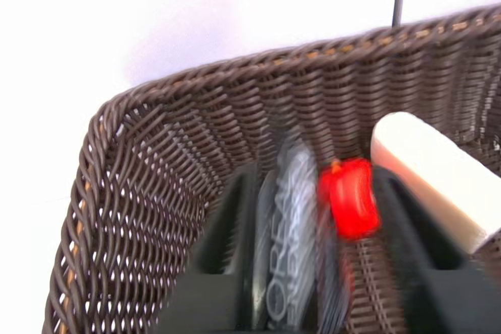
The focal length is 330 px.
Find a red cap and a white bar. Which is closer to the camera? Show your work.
Red cap: pixel (349, 199), depth ≈ 20.2 cm
White bar: pixel (443, 177), depth ≈ 17.5 cm
Comparison: 17.5 < 20.2
Closer: white bar
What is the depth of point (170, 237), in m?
0.21
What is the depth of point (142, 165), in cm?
19.8
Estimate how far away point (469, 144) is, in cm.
24.6
